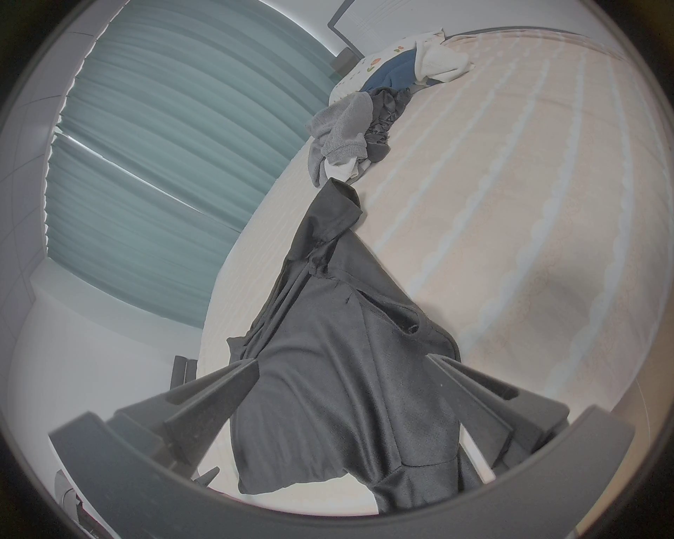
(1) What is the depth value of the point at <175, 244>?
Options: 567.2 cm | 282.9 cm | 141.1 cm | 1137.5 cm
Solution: 141.1 cm
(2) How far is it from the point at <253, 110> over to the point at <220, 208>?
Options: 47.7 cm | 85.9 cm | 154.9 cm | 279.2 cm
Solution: 85.9 cm
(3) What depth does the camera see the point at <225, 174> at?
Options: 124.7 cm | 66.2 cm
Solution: 124.7 cm
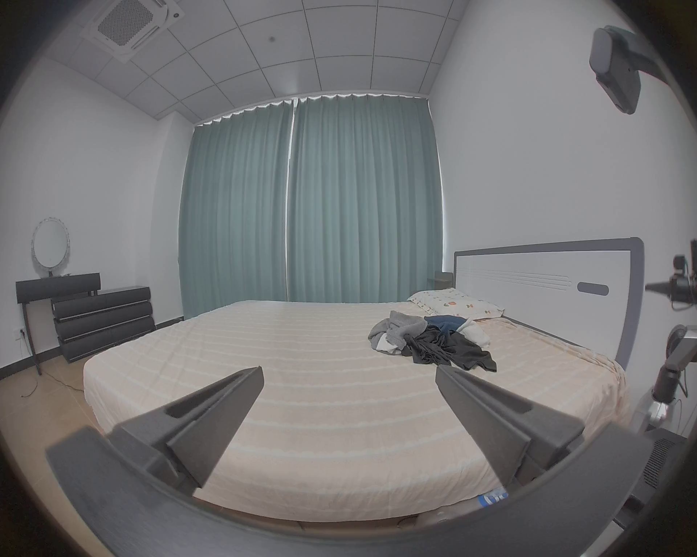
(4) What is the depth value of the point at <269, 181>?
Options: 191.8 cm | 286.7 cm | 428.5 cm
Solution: 191.8 cm
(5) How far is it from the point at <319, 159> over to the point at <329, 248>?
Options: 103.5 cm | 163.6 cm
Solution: 103.5 cm
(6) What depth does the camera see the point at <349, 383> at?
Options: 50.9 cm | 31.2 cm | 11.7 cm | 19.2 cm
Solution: 50.9 cm
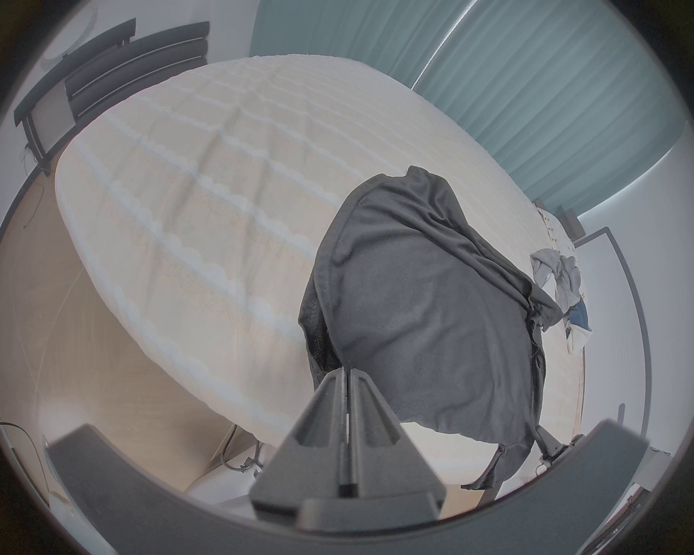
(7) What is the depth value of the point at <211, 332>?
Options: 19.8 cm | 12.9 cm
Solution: 12.9 cm
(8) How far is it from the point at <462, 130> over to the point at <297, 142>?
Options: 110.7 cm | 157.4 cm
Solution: 110.7 cm
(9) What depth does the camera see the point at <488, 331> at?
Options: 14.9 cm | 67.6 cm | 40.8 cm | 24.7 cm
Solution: 24.7 cm
